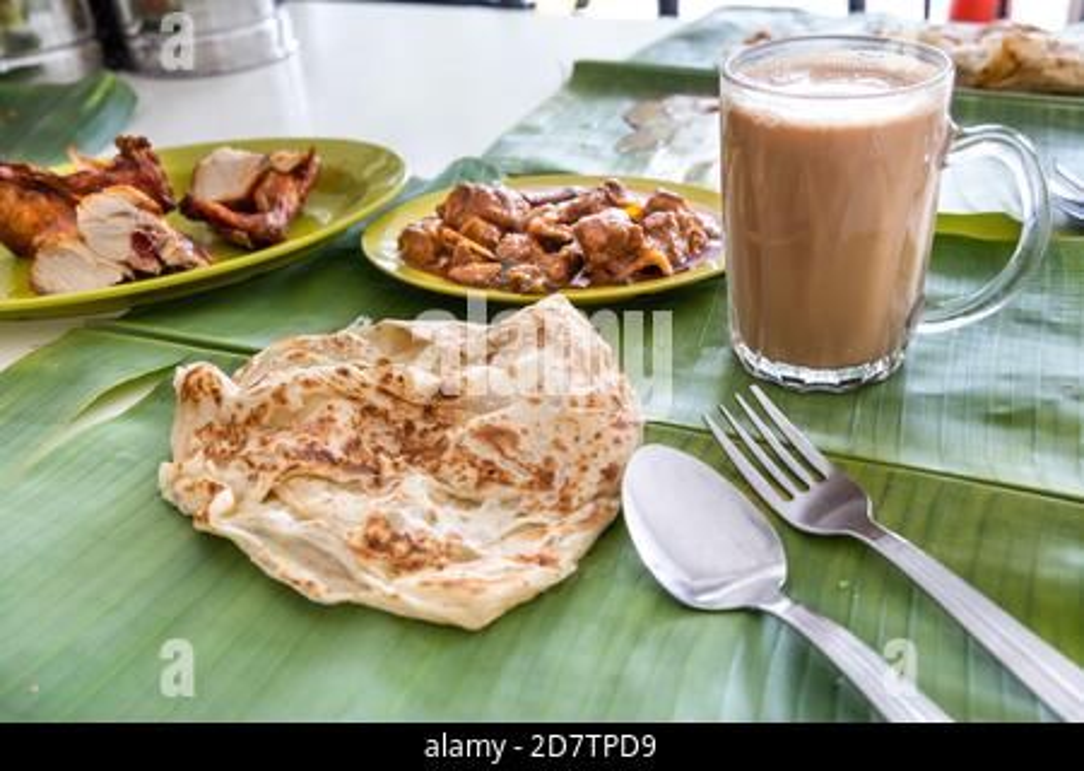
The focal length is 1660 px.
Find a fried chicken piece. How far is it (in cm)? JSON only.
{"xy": [261, 198], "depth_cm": 79.5}
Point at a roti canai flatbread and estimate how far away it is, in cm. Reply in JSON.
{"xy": [410, 461], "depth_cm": 59.5}
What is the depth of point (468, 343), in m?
0.636
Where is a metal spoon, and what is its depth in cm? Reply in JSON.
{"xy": [740, 567], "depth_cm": 54.4}
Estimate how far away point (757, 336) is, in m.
0.652
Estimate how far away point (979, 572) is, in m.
0.544
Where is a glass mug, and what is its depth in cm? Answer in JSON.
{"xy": [849, 206], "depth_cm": 61.7}
